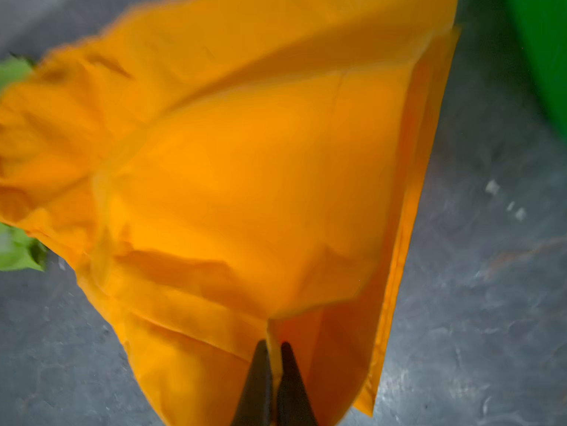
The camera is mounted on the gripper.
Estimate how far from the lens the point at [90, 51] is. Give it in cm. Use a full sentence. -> From the lens, the point at [90, 51] is about 28.1 centimeters away.
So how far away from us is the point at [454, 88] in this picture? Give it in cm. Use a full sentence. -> The camera is separated from the point at [454, 88] by 19.7 centimeters.
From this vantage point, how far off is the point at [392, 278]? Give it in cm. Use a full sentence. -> From where the picture was taken, the point at [392, 278] is about 20.1 centimeters away.
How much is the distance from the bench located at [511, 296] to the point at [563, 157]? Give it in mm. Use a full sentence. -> The bench located at [511, 296] and the point at [563, 157] sit about 95 millimeters from each other.
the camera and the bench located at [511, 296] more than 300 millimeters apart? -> no
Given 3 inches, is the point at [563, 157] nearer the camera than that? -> no
